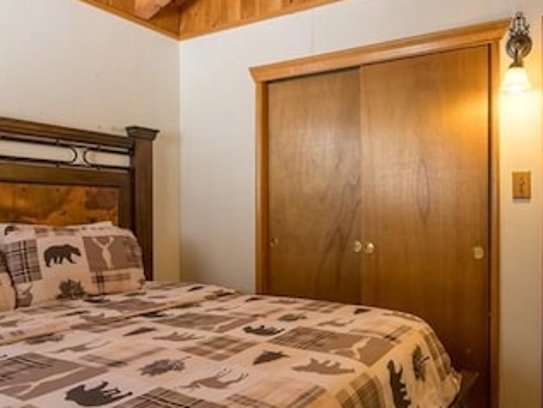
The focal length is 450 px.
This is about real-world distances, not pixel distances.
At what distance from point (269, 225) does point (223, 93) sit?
40.9 inches

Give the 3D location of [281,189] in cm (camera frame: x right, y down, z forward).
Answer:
(10, -10, 316)

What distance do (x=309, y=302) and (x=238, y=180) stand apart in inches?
57.6

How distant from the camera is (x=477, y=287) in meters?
2.24

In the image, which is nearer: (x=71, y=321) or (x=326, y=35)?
(x=71, y=321)

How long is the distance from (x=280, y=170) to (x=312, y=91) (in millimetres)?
579

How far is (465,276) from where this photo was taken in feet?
7.50

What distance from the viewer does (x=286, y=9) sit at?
3.08 meters

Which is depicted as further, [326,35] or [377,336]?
[326,35]

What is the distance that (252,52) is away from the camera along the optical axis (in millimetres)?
3289

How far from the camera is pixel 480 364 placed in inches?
87.5

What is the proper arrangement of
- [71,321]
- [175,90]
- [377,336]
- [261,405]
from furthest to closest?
[175,90], [71,321], [377,336], [261,405]

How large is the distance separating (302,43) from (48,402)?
8.16 ft

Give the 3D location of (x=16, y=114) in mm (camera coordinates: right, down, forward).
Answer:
(-1350, -498, 2886)

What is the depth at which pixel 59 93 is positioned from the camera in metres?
3.06

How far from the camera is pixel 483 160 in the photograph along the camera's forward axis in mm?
2219

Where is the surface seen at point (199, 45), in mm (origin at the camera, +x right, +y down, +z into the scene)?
(-490, -1196, 3618)

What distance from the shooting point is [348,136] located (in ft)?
9.28

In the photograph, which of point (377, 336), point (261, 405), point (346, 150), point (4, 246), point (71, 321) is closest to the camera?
point (261, 405)

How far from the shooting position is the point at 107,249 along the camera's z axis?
8.36 ft

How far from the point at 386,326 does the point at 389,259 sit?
0.98 metres

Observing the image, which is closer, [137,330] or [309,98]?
[137,330]

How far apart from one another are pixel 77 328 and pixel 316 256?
151 cm
